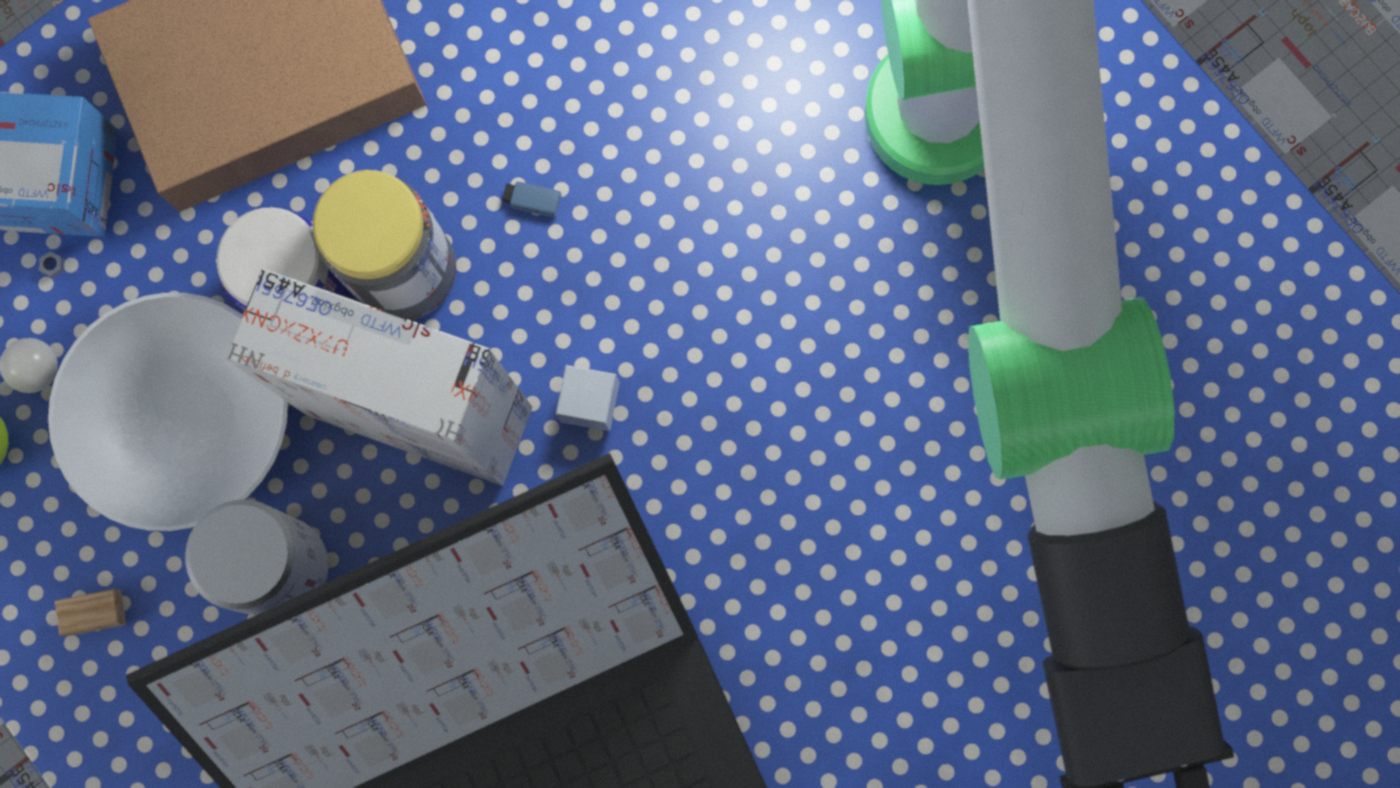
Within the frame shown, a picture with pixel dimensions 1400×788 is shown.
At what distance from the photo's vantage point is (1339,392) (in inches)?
57.02

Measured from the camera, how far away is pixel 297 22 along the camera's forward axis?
57.85 inches

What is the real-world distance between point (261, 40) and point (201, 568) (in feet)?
1.287

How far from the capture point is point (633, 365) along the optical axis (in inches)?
57.96

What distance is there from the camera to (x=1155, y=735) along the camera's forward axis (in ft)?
3.464

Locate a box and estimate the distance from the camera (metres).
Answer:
(381,376), 1.250 metres

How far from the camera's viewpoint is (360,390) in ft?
4.099

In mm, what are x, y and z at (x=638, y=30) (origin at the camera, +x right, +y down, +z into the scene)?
(-46, -273, 1515)

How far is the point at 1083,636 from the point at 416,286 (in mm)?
574

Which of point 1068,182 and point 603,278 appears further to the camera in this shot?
point 603,278

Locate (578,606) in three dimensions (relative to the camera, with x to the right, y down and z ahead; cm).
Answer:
(-8.2, 14.3, 135.9)

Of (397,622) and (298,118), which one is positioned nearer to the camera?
(397,622)

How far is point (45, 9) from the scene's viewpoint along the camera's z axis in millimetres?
2315

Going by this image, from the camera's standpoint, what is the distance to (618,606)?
1.373 meters

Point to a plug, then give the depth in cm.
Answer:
(532, 198), 148.3 cm

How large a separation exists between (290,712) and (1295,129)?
1.386 m

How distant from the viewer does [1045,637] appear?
56.19 inches

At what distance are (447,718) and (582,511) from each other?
0.202 metres

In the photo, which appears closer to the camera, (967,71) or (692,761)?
(967,71)
